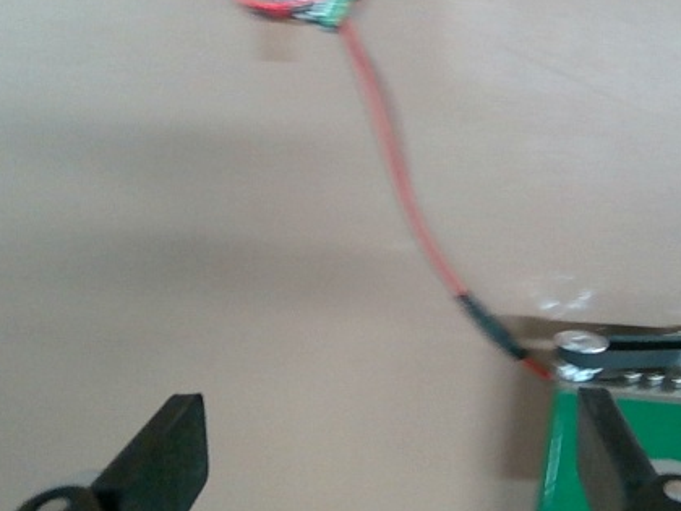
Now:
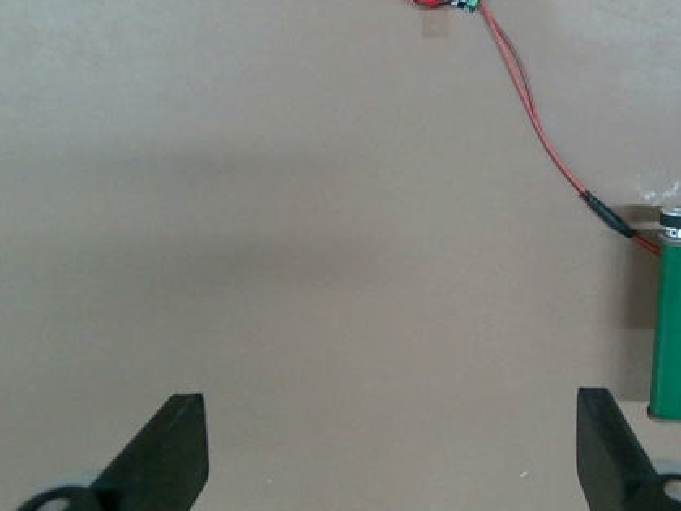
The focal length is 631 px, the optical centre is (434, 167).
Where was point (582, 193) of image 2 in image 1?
[462, 294]
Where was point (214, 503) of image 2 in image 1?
out of view
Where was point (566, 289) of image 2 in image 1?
[428, 420]
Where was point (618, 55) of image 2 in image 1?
[525, 115]
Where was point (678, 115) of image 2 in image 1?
[597, 203]
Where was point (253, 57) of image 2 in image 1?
[11, 57]
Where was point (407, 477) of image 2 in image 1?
out of view
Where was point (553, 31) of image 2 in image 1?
[441, 72]
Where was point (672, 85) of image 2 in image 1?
[592, 161]
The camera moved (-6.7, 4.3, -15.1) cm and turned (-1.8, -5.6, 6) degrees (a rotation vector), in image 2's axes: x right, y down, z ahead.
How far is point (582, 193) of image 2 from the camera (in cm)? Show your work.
In image 1: (462, 294)
Lens distortion: small
Corrected for the turn = (462, 294) rotated by (1.8, 5.6, -6) degrees = (536, 268)
Shift in y = 268 - 193 = 75 px
Pixels from centre = 268 - 167 = 101 px
Depth = (focal length * move down - pixels from centre * move ahead) / shift = (631 * 4.3 - 101 * (-15.1)) / 75 = (2713.3 - (-1525.1)) / 75 = 4238.4 / 75 = 56.5 cm
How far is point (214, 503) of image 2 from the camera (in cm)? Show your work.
In image 1: out of view, so can't triangulate
Depth ≈ 62.0 cm
